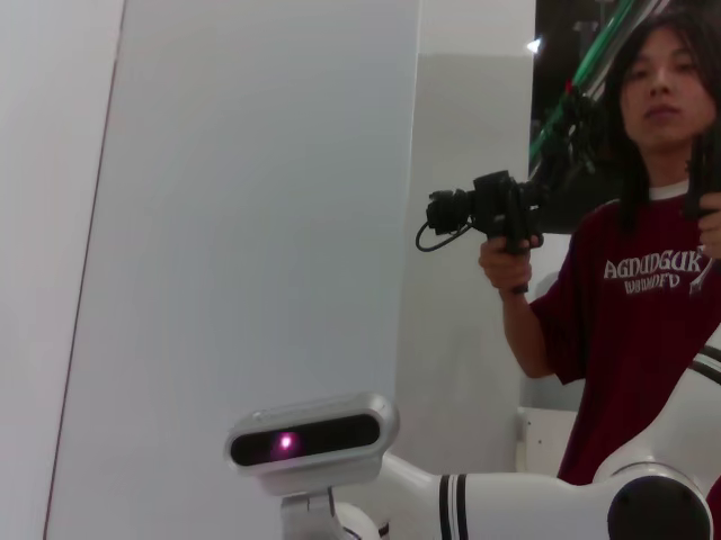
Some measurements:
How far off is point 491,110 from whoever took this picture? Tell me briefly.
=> Maybe 200.7 centimetres.
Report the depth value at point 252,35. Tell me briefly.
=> 91.0 centimetres or so.
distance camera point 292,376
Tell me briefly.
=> Looks like 81.9 centimetres.
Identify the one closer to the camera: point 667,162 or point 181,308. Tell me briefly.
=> Looks like point 181,308.
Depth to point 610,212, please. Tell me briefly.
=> 115.0 centimetres, roughly.
